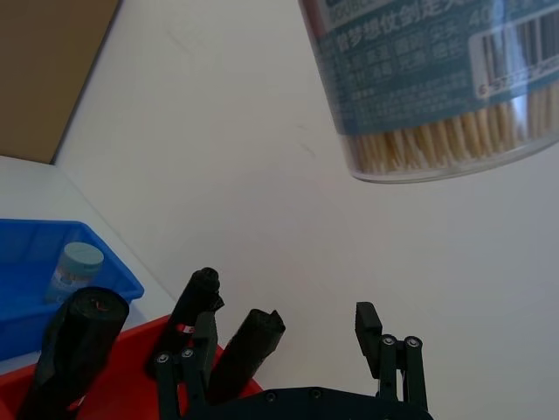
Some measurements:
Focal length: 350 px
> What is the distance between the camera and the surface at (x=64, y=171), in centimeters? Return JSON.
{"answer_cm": 81.0}
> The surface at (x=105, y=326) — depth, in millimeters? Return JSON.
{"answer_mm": 266}
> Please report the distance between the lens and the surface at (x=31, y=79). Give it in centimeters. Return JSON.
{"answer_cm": 71.3}
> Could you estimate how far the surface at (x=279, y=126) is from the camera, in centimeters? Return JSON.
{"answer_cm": 53.5}
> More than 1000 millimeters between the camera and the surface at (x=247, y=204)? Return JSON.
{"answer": false}
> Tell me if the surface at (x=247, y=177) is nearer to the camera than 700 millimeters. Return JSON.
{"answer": true}
